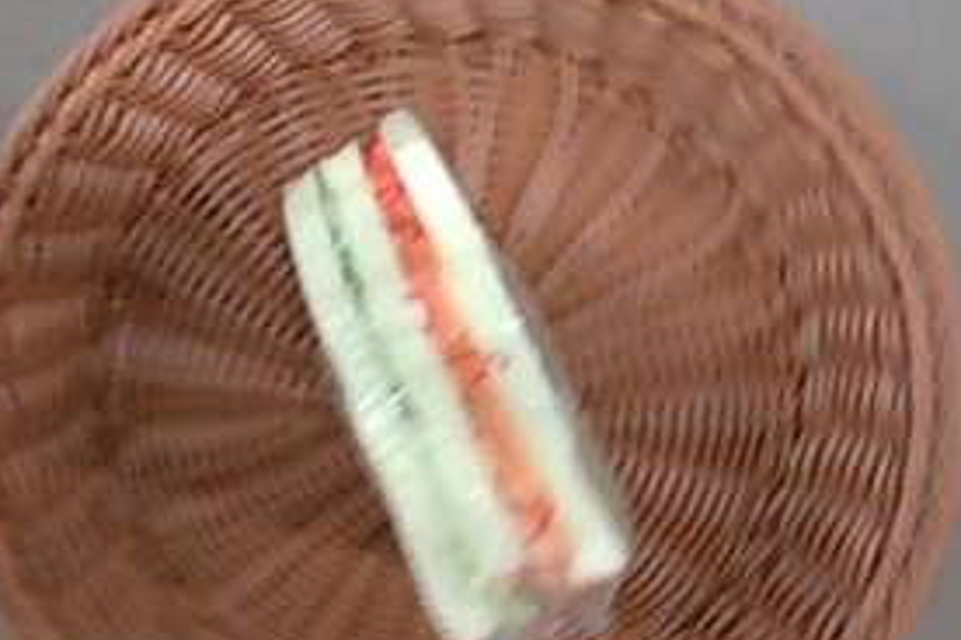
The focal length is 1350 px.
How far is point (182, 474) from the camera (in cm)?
43.0
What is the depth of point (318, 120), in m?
0.401
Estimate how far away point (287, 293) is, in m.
0.410
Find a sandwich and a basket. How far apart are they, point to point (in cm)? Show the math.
Sandwich: pixel (450, 394), depth ~ 33.8 cm
Basket: pixel (106, 568), depth ~ 42.4 cm
Difference in the image plane ~ 12.0 cm
Depth difference = 42.4 - 33.8 = 8.6 cm
Distance = sqrt(difference in the image plane**2 + depth difference**2) = sqrt(12.0**2 + 8.6**2) = 14.8 cm
